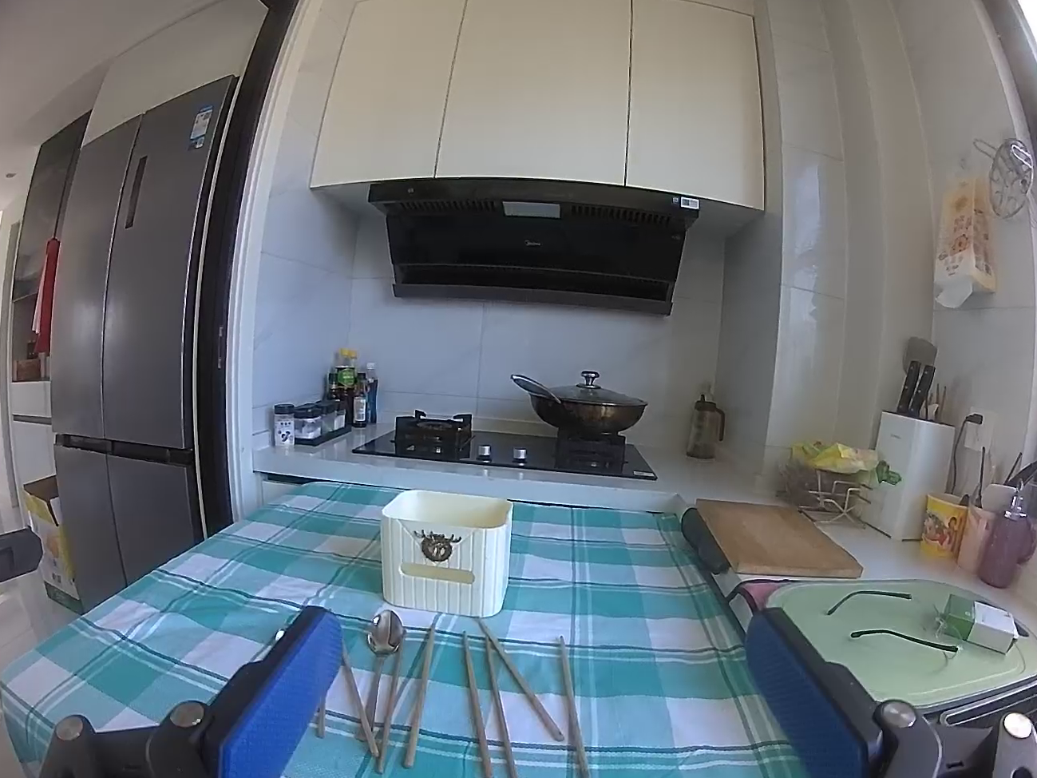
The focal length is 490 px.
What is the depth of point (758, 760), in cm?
35.9
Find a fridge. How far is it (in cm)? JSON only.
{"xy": [140, 344], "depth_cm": 98.6}
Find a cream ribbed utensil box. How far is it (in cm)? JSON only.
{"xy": [445, 546], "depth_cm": 58.6}
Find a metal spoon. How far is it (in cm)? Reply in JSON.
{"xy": [383, 637], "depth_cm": 51.7}
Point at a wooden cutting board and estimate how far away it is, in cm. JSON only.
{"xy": [760, 539], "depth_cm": 72.7}
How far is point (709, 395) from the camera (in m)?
1.566
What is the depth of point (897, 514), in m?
0.795
